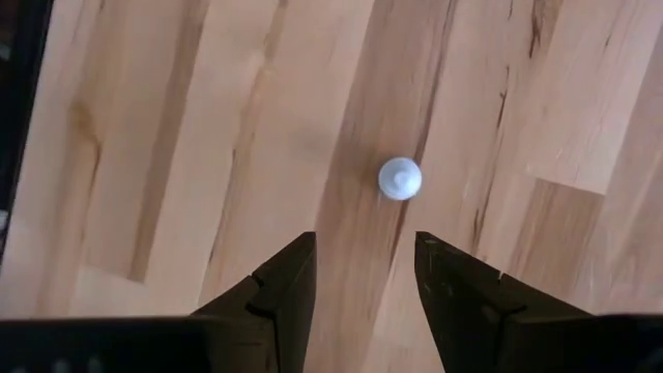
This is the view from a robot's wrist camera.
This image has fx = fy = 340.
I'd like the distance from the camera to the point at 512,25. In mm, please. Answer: 163 mm
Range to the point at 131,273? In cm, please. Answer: 19.6 cm
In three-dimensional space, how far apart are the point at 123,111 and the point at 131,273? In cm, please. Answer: 9.5 cm
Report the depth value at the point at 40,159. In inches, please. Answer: 7.9 in
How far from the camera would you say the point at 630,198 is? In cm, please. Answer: 15.8 cm
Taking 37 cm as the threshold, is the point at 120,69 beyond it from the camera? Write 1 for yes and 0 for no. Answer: 0
